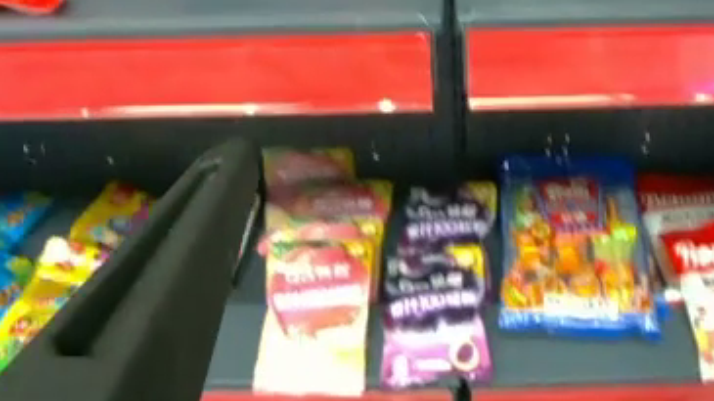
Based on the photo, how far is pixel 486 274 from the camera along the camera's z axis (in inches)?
26.61

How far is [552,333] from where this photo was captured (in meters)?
0.624

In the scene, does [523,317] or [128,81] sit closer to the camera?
[128,81]

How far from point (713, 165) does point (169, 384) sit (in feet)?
2.649

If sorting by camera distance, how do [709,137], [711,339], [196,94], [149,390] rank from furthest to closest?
[709,137]
[711,339]
[196,94]
[149,390]

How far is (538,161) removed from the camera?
2.444 feet

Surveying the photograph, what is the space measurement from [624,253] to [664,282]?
0.166 ft

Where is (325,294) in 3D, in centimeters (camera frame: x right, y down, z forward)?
(-2.9, 9.6, 66.7)

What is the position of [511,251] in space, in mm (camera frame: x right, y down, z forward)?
(164, 54, 664)

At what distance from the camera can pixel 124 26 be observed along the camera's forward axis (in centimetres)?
34.8

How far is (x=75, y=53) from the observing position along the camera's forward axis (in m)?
0.356

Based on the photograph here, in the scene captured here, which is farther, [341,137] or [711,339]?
[341,137]

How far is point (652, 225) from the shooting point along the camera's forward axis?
66.7 centimetres

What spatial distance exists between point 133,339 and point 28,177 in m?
0.932

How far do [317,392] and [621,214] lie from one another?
14.65 inches

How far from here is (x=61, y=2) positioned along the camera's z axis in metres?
0.375

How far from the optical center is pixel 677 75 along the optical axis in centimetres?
30.3

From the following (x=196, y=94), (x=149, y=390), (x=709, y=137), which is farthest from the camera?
(x=709, y=137)

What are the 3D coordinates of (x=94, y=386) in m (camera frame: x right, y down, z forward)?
(-0.029, 0.021, 0.079)

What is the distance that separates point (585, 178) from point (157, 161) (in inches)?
21.53

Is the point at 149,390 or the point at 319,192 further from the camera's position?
the point at 319,192

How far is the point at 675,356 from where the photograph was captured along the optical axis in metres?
0.594

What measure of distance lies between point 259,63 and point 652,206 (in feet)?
1.733
